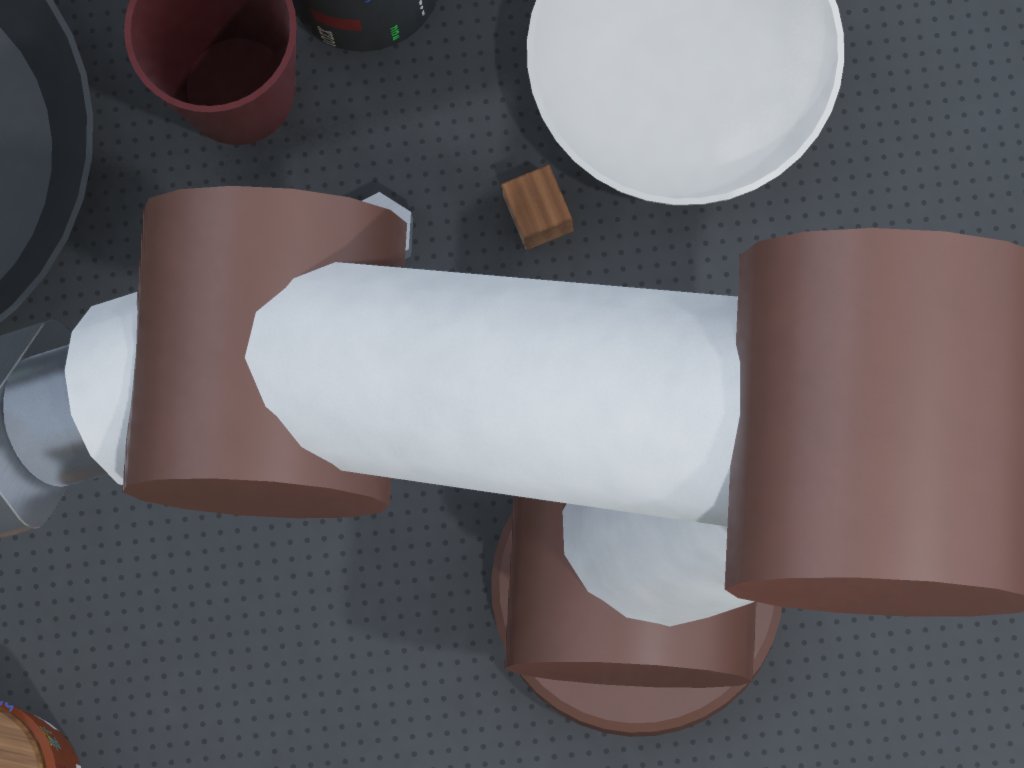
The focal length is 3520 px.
[INFO] the bowl at [685, 89] camera range: 1.73 m
[INFO] the cup at [217, 62] camera distance: 1.74 m
[INFO] farther target (the surface at [732, 490], the surface at [843, 622]): The surface at [843, 622]
[INFO] the surface at [980, 225] depth value: 1.72 m
